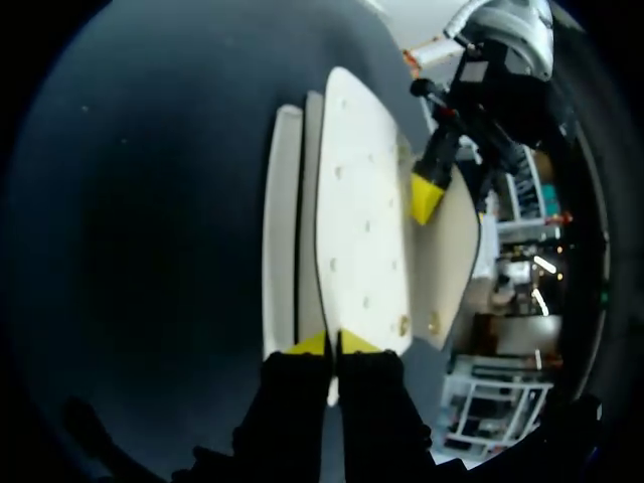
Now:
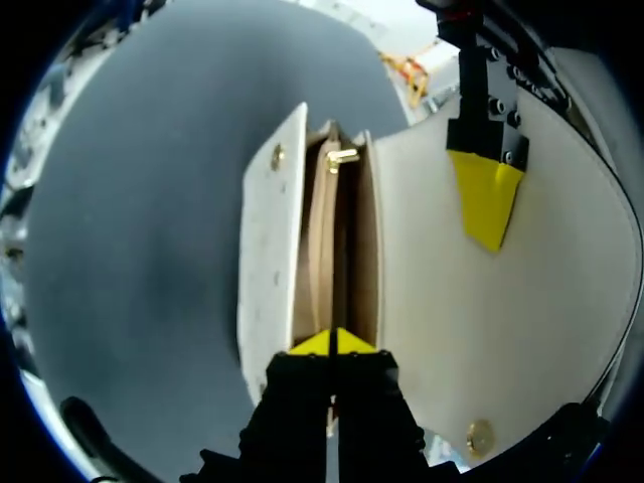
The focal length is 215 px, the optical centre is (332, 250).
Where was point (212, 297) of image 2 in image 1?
[257, 227]
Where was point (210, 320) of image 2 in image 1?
[252, 261]
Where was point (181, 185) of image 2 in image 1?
[227, 87]
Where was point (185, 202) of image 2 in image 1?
[231, 105]
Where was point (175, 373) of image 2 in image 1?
[189, 352]
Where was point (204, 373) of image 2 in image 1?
[236, 347]
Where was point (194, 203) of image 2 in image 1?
[242, 109]
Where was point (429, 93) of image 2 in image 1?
hidden
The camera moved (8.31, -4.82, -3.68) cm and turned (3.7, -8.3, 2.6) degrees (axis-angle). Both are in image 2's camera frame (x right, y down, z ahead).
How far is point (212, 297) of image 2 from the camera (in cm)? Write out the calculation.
Same point in image 1: (257, 227)
Lens distortion: too large to triangulate
Depth ~ 17.6 cm
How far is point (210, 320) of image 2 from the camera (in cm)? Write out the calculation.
Same point in image 1: (252, 261)
Lens distortion: too large to triangulate
Depth ~ 17.0 cm
